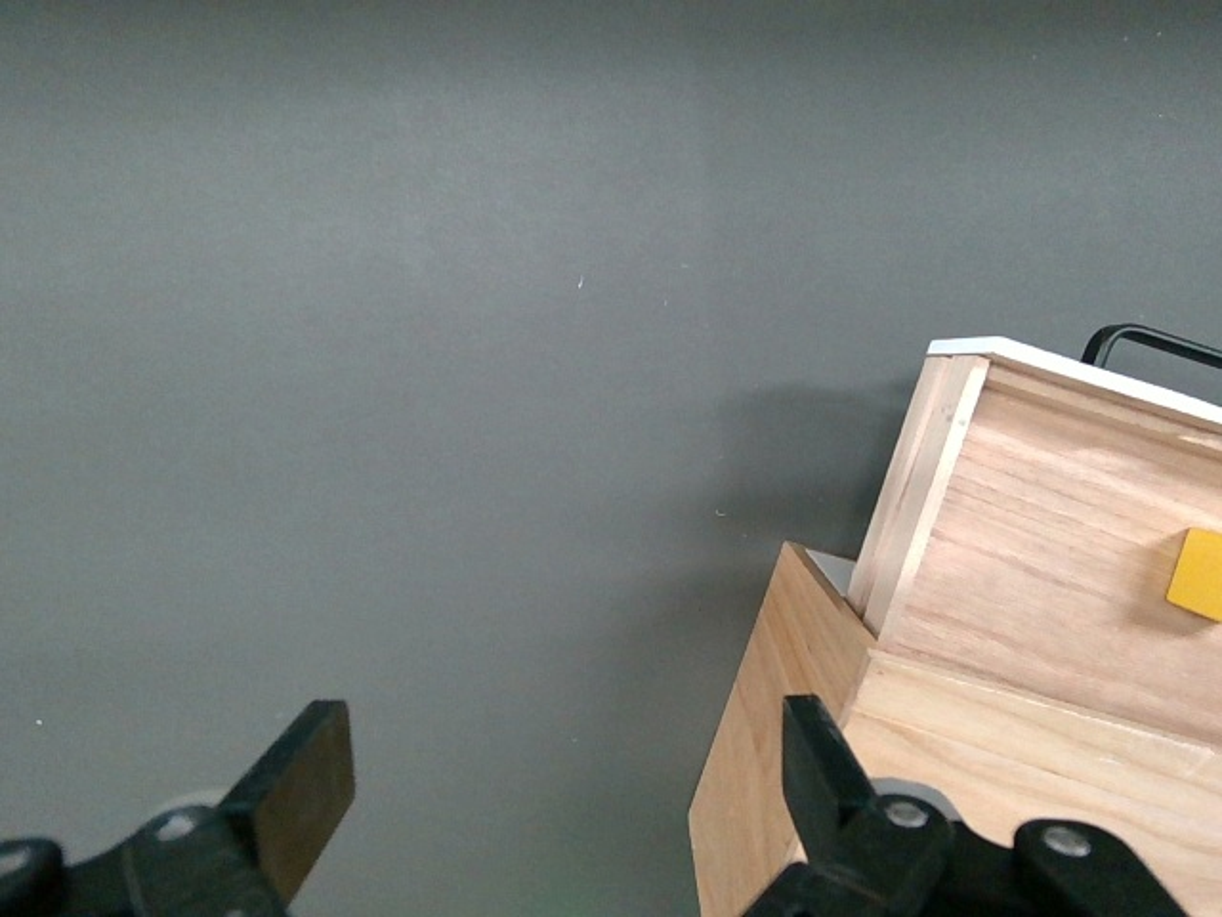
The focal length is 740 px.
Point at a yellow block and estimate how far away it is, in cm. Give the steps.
Pixel: (1194, 591)
Edges: (1194, 530), (1194, 612)
Span in pixels = 612 - 530 = 82 px
True span ≈ 5.1 cm
Distance from the camera = focal length * true span / span in pixels = 740 * 5.1 / 82 = 46.0 cm
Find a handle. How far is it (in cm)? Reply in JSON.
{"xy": [1104, 339], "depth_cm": 40.8}
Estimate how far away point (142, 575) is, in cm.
60.0
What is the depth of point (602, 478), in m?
0.58
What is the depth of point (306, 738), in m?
0.13
